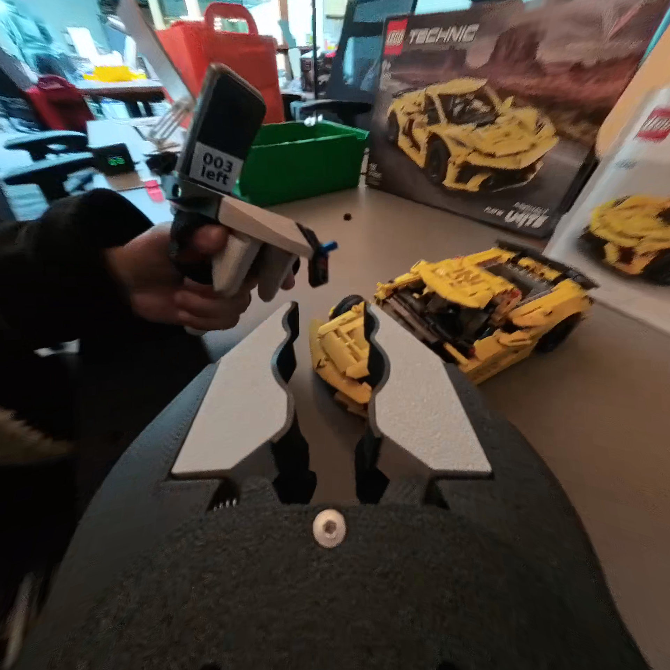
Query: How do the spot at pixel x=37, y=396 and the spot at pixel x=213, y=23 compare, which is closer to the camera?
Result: The spot at pixel x=37, y=396, by the look of it.
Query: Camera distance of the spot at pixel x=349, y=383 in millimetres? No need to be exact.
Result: 206 millimetres, roughly.
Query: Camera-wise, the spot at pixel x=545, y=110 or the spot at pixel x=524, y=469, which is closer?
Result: The spot at pixel x=524, y=469 is the nearer one.
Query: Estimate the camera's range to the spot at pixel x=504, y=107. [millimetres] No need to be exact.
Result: It's roughly 417 millimetres from the lens.
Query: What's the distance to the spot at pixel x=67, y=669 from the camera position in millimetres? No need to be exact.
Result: Around 36 millimetres.
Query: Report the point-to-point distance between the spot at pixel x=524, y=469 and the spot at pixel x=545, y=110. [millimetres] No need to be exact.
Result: Estimated: 530 millimetres.
